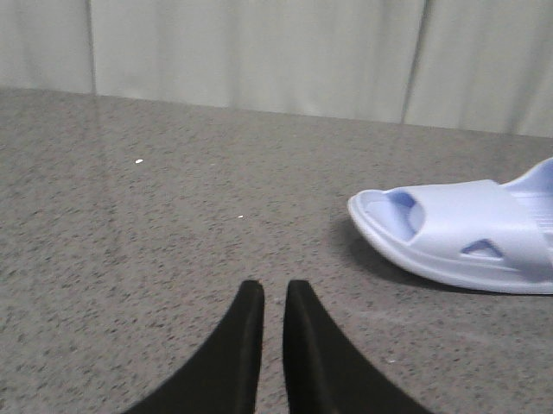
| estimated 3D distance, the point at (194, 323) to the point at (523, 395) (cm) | 19.1 |
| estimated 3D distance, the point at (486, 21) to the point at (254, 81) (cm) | 32.6 |
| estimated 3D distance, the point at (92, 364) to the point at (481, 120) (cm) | 63.6 |
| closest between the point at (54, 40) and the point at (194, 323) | point at (194, 323) |
